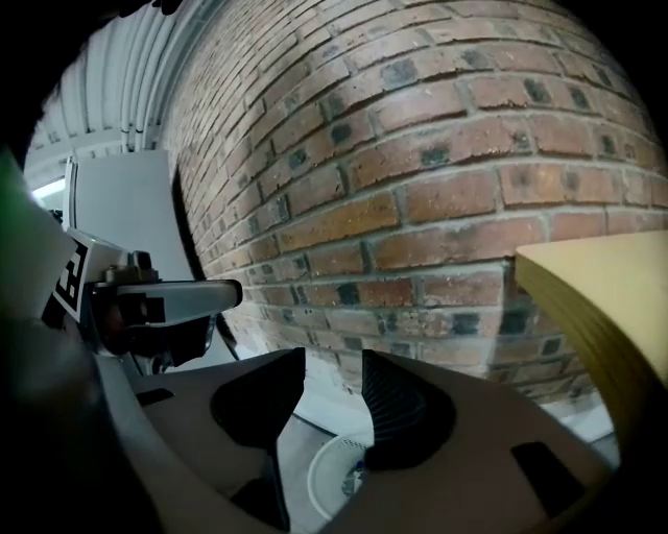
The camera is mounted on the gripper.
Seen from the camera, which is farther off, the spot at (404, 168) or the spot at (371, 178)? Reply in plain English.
Comparing the spot at (404, 168) with the spot at (371, 178), the object at greater depth is the spot at (371, 178).
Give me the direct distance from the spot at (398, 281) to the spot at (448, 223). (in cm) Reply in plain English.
Straight-line distance, the spot at (398, 281) to the spot at (448, 223): 10.1 centimetres.
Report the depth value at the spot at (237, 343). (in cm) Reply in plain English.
The distance from the camera to the spot at (237, 343) is 79.3 centimetres.
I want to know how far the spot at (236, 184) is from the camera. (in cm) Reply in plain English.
The spot at (236, 184) has a depth from the camera of 32.4 centimetres.
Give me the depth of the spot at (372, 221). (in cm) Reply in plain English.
In camera coordinates, the spot at (372, 221) has a depth of 20.6 centimetres.
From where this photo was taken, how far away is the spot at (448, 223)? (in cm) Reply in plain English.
From the lens, the spot at (448, 223) is about 15.9 centimetres away.
